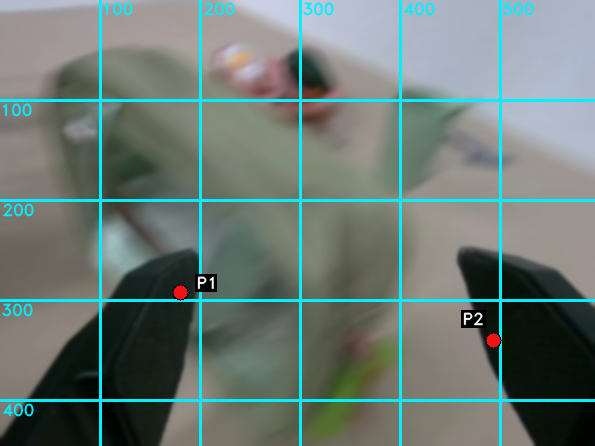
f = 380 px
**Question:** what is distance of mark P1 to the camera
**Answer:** 85 mm

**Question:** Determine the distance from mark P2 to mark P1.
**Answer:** 72 mm

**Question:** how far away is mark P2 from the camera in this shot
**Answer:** 86 mm

